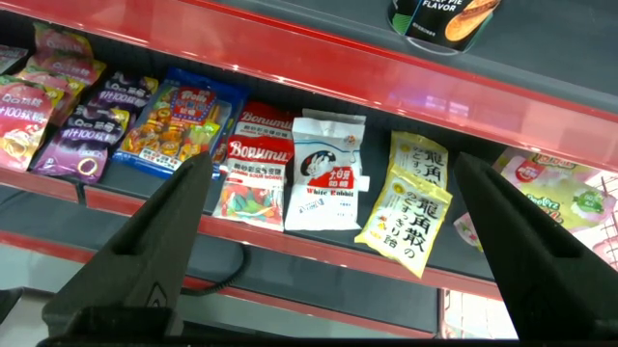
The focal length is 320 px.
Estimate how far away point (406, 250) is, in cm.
57.8
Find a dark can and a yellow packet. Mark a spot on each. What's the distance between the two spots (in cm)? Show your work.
Dark can: at (442, 22), depth: about 20.0 cm
Yellow packet: at (407, 218), depth: about 60.6 cm
Offset in the image plane: about 20.8 cm
Depth offset = 60.6 - 20.0 = 40.6 cm
Distance = sqrt(offset in the image plane^2 + depth offset^2) = sqrt(20.8^2 + 40.6^2) = 45.6 cm
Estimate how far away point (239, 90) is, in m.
0.68
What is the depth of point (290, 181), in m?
0.60
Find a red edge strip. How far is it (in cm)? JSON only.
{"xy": [65, 252], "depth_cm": 89.0}
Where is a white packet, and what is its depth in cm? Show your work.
Location: (323, 210)
Opposite edges: (322, 230), (326, 121)
Span in pixels = sqrt((326 - 322)^2 + (230 - 121)^2) = 109 px
Physical span: about 21.5 cm
Distance from the camera = focal length * physical span / span in pixels = 320 * 21.5 / 109 = 63.1 cm
